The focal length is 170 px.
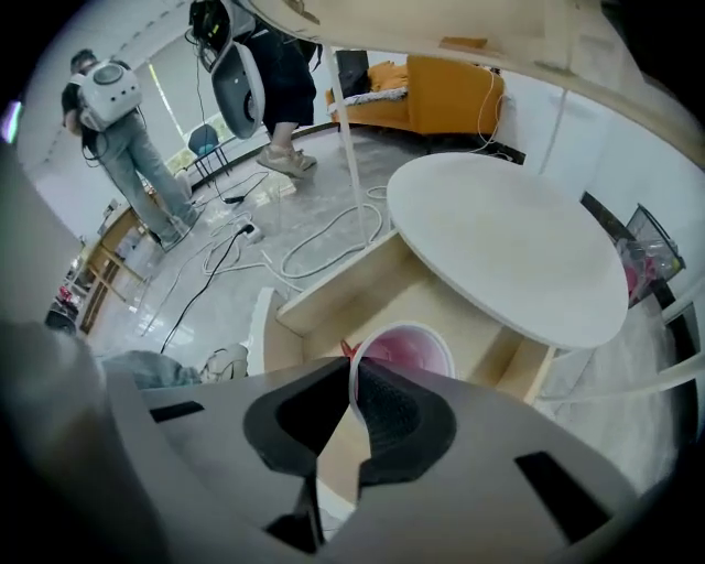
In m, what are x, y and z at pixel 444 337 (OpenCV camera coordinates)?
(0.120, 0.081, 0.199)

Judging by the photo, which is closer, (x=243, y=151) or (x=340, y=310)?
(x=340, y=310)

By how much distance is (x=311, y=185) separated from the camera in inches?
30.22

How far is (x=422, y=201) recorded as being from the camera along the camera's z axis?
209 millimetres

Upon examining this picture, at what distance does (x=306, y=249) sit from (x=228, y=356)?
1.126 feet

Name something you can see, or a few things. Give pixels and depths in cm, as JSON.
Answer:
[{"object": "open pale plywood drawer", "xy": [329, 294], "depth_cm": 21.2}]

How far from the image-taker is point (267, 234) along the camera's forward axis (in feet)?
1.918

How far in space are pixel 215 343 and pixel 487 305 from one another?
0.557 m

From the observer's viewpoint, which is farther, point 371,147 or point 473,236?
point 371,147

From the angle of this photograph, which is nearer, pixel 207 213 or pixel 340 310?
pixel 340 310

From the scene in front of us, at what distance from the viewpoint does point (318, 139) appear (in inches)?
63.25

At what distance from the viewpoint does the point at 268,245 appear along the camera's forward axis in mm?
540

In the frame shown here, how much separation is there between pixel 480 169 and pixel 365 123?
3.988 ft

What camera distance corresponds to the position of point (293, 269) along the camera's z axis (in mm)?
449

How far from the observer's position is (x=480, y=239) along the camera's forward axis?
15.8cm

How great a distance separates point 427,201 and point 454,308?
0.514 feet

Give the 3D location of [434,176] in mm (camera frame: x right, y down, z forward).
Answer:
(139, -173, 248)

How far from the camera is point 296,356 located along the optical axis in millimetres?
198
